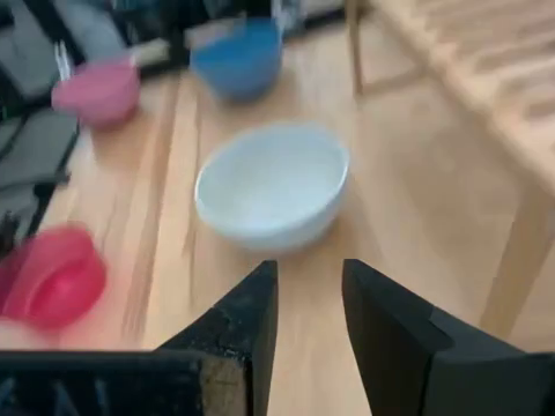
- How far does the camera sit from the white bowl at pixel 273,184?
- Approximately 41.0 cm.
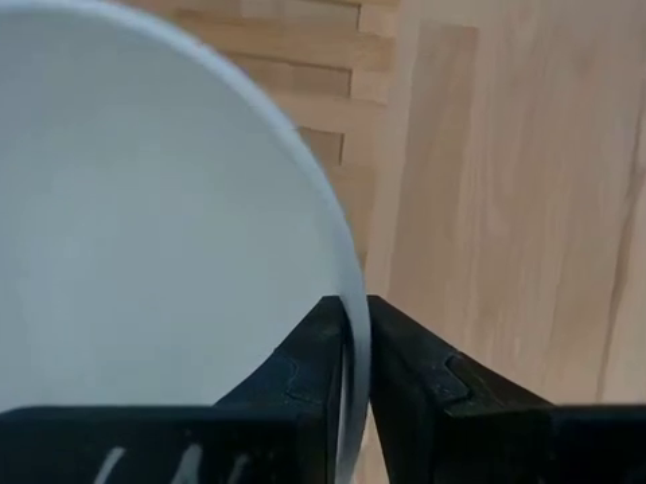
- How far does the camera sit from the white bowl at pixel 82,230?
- Approximately 13.5 cm.
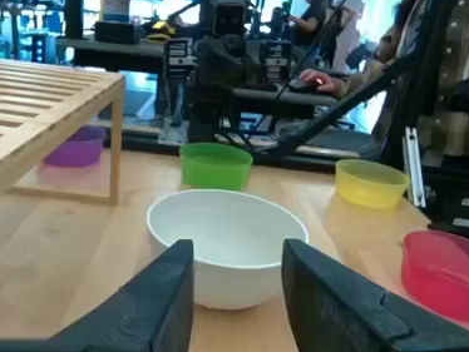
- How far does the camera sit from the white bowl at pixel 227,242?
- Approximately 41.8 cm.
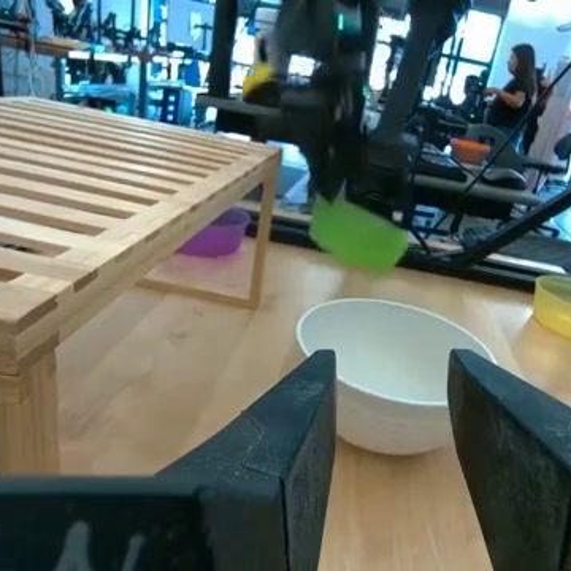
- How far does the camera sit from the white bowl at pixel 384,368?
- Approximately 41.8 cm.
